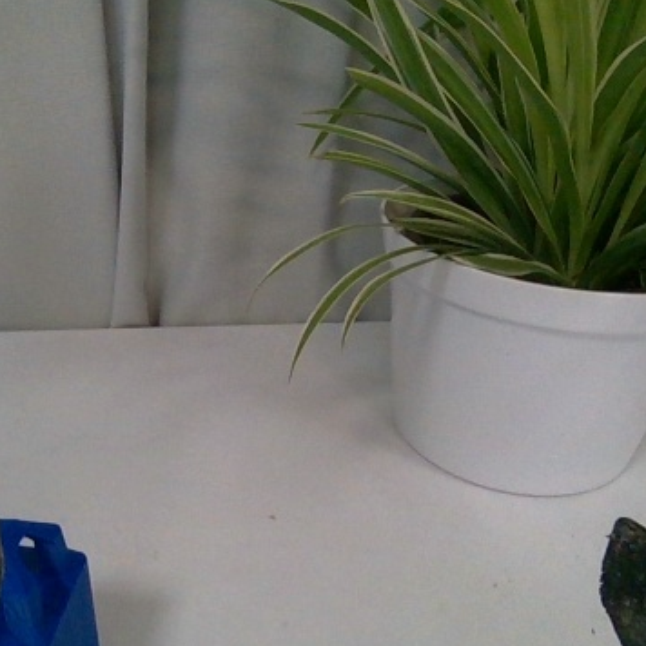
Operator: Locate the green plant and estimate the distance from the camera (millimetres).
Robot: (574, 155), 314 millimeters
